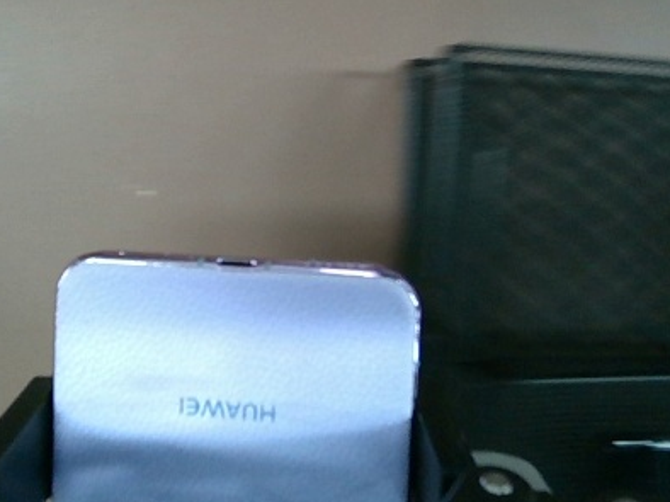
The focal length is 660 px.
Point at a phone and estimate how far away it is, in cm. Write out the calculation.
Location: (235, 393)
Opposite edges: (54, 408), (409, 421)
Apparent size = √((409 - 54)² + (421 - 408)²) = 355 px
True size ≈ 7.3 cm
Depth = focal length · true size / apparent size = 660 · 7.3 / 355 = 13.6 cm
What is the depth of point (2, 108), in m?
0.37
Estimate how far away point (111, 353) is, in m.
0.13
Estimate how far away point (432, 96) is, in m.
0.39
